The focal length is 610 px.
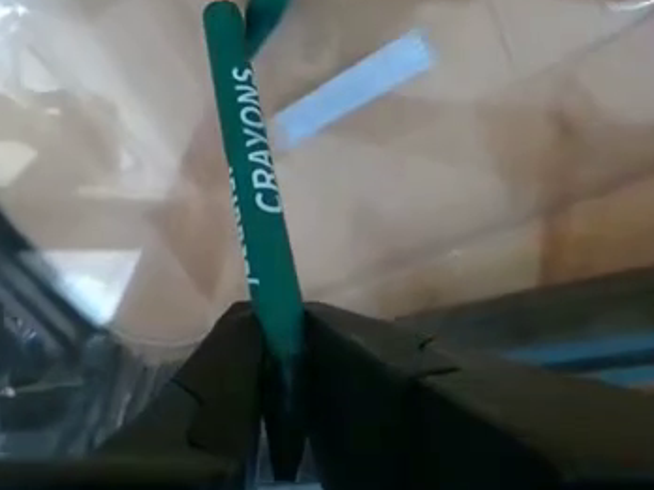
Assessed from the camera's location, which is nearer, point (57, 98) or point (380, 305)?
point (57, 98)

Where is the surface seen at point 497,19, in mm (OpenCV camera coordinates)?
(36, -48, 133)

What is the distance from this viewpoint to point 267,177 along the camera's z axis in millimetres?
100

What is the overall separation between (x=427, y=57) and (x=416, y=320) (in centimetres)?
9.0

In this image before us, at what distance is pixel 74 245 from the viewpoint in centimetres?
19.8

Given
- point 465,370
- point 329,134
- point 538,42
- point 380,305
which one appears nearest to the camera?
point 465,370

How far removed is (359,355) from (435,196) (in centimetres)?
9.7

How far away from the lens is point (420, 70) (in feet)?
0.469

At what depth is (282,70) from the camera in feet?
0.476

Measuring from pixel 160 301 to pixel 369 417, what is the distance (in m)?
0.153

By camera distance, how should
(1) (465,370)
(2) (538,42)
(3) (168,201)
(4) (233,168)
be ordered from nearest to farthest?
(1) (465,370)
(4) (233,168)
(2) (538,42)
(3) (168,201)

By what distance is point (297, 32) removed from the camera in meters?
0.138

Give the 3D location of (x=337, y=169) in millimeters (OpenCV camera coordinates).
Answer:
(2, -20, 165)

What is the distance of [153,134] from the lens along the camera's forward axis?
6.39 inches

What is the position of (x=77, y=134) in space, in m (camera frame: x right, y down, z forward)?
(-0.072, -0.032, 0.165)

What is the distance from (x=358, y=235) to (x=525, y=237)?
4.5 cm

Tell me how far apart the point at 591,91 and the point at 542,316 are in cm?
7.0

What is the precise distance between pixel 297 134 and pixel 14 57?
80 mm

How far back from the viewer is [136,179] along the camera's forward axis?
175 millimetres

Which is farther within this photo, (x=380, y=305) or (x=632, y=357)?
(x=380, y=305)

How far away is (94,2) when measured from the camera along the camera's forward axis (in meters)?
0.137

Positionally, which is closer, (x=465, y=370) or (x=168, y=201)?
(x=465, y=370)

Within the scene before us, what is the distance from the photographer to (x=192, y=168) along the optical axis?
0.169m
